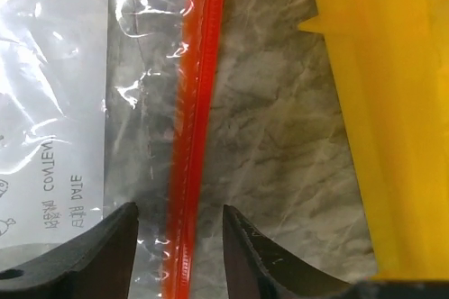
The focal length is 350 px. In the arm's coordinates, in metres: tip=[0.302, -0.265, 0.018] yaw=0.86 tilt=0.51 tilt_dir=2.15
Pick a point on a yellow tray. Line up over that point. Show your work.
Yellow tray: pixel (416, 195)
Spot straight below the gripper: (178, 206)
Gap right in the picture ≈ 0.054 m
Gap up in the picture ≈ 0.034 m
Picture right, in the arm's axes = (cos(yaw), sin(yaw)) = (cos(0.86), sin(0.86)) = (0.652, 0.758)
Picture up, in the arm's axes = (-sin(yaw), cos(yaw)) = (-0.758, 0.652)
Move = gap right * picture right + gap up * picture up = 0.054 * (0.652, 0.758) + 0.034 * (-0.758, 0.652) = (0.009, 0.063) m
New position = tip + move = (0.302, -0.265) + (0.009, 0.063) = (0.311, -0.202) m
Distance to move = sqrt(0.009^2 + 0.063^2) = 0.064 m
Lined up already (within 0.02 m)? 0.064 >= 0.02, so no
